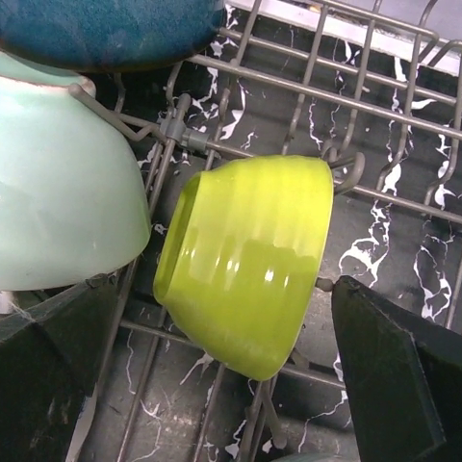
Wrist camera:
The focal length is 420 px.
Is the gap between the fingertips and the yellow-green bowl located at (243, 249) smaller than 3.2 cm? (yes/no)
yes

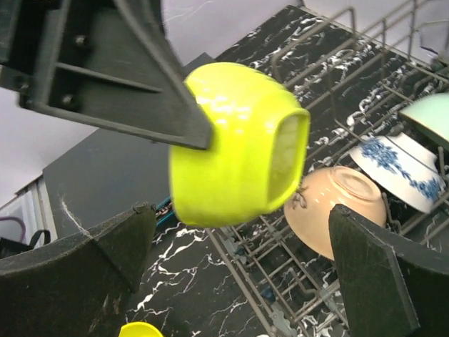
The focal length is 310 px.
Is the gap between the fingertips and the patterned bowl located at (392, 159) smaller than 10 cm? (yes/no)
no

